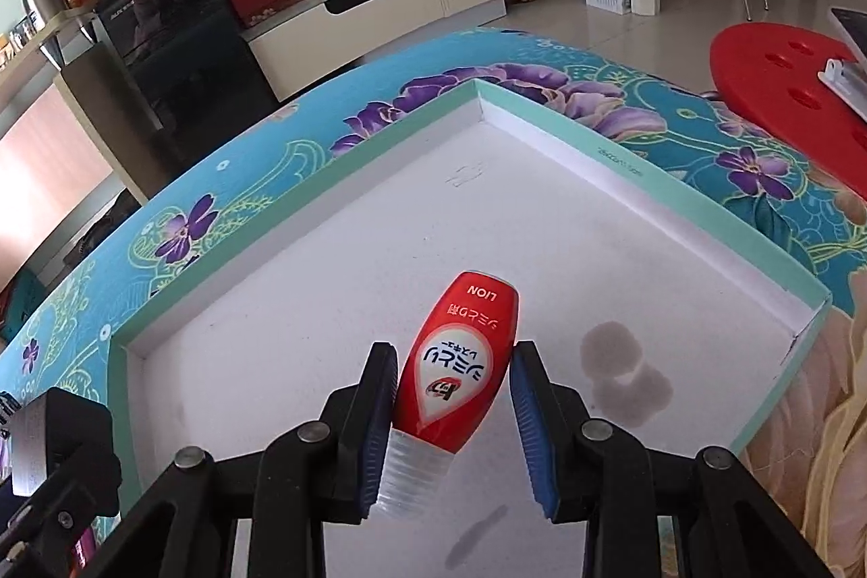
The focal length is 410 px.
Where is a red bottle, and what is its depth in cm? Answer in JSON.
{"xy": [458, 368], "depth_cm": 10.4}
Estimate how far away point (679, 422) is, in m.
0.12
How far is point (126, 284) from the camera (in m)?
0.26
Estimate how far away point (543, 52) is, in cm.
32.0
